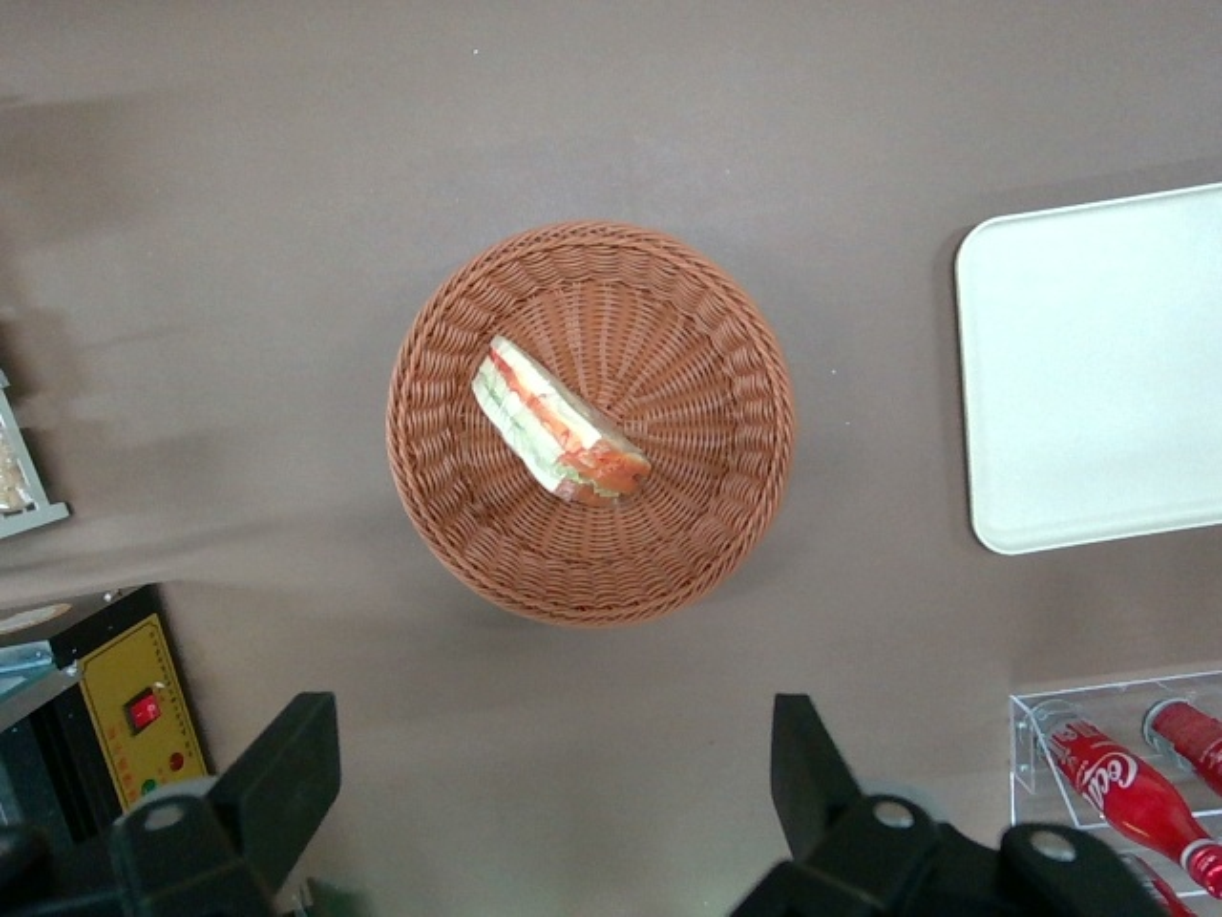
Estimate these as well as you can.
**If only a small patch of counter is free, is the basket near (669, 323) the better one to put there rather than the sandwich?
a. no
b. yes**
a. no

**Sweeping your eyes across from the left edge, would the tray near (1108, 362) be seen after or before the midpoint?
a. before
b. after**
b. after

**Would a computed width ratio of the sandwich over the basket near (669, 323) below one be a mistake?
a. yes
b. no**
b. no

